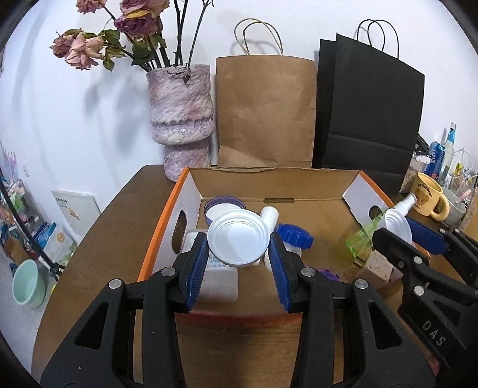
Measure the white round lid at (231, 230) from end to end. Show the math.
Real span ≈ 3.9 cm
Opposite edges: (217, 216), (259, 258)
Span in pixels = sqrt((259 - 217)^2 + (258 - 216)^2) = 59 px
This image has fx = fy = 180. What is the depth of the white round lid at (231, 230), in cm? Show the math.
Depth = focal length * real span / span in pixels = 180 * 3.9 / 59 = 11.9 cm
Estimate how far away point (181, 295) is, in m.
0.064
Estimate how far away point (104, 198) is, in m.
0.585
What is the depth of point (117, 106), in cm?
38.9
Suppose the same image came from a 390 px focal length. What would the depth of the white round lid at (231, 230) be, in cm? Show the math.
Depth = focal length * real span / span in pixels = 390 * 3.9 / 59 = 25.8 cm
